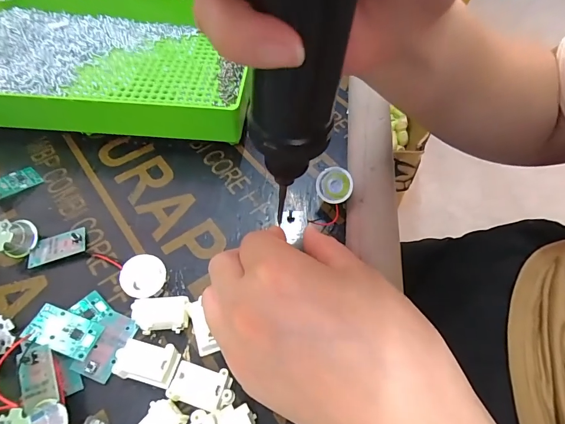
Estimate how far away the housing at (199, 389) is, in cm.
17.0
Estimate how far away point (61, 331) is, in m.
0.179
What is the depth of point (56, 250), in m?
0.212
